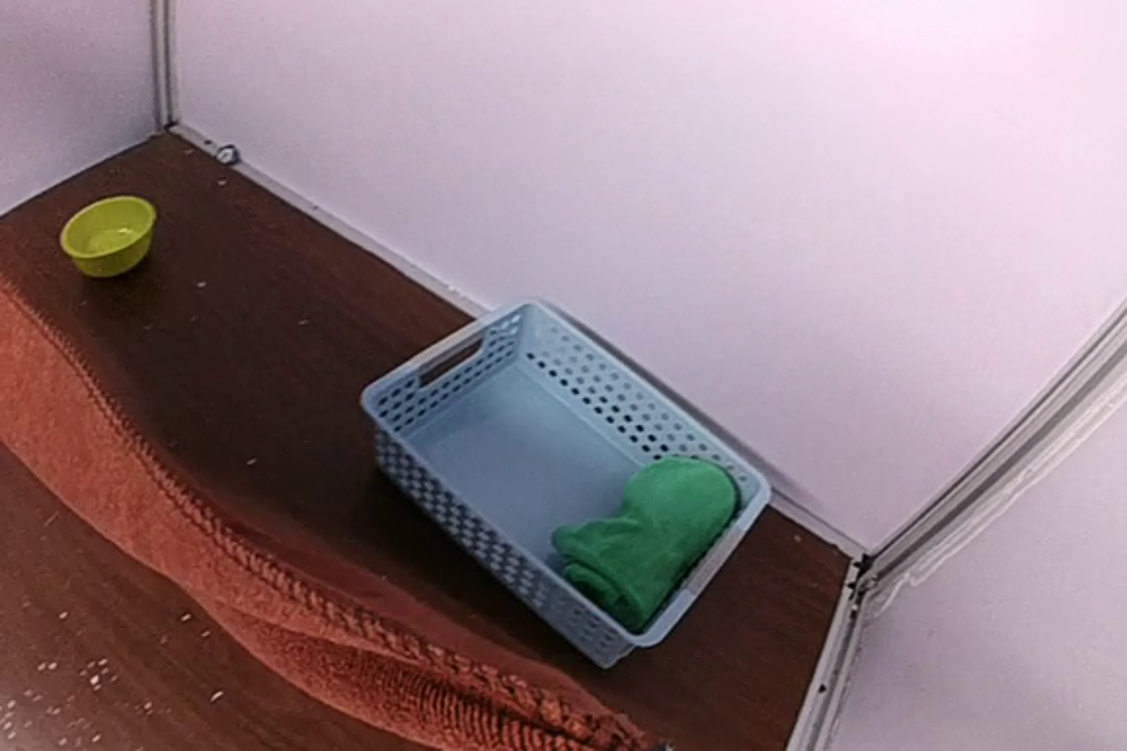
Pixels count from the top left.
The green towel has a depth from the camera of fifty centimetres.
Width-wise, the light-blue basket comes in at twenty-nine centimetres.
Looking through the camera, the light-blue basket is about sixty-two centimetres away.
